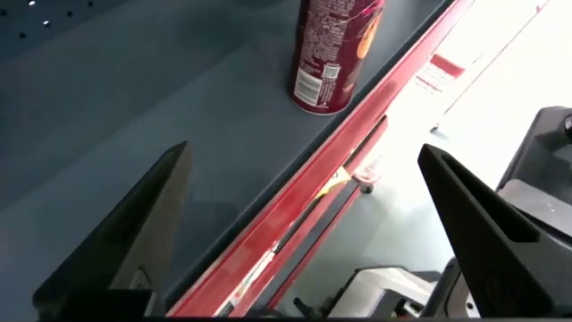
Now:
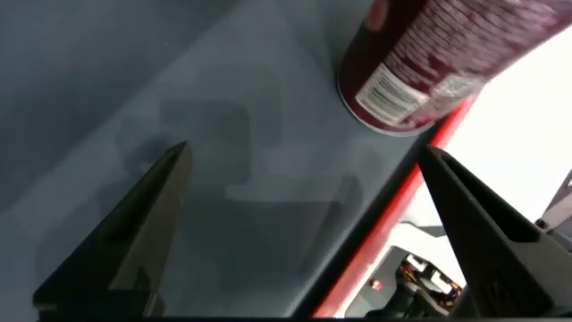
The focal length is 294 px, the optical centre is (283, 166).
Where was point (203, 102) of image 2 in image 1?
[208, 95]
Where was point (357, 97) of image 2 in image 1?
[295, 93]
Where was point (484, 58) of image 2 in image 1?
[333, 54]
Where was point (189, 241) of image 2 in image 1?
[195, 159]
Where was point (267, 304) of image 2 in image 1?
[237, 191]
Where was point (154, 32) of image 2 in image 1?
[183, 63]
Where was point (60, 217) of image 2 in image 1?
[125, 146]
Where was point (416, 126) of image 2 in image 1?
[327, 104]
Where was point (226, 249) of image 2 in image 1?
[216, 164]
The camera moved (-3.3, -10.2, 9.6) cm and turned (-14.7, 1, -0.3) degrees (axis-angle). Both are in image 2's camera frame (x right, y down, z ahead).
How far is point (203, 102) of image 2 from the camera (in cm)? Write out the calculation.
Same point in image 1: (208, 95)
Lens distortion: small
With the camera's turn undone = (208, 95) rotated by (14.7, -1, 0.3) degrees = (195, 7)
Disparity in y = 7 − 102 = -95 px
Pixels from centre = 7 − 166 = -159 px
Depth = (focal length × move down − pixels from centre × move ahead) / disparity = (294 × (-10.2) − (-159) × 9.6) / (-95) = (-2998.8 − (-1526.4)) / (-95) = -1472.4 / (-95) = 15.5 cm
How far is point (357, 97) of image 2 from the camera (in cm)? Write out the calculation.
Same point in image 1: (295, 93)
Lens distortion: small
With the camera's turn undone = (295, 93) rotated by (14.7, -1, 0.3) degrees = (291, 6)
Disparity in y = 6 − 97 = -91 px
Pixels from centre = 6 − 166 = -160 px
Depth = (focal length × move down − pixels from centre × move ahead) / disparity = (294 × (-10.2) − (-160) × 9.6) / (-91) = (-2998.8 − (-1536)) / (-91) = -1462.8 / (-91) = 16.1 cm
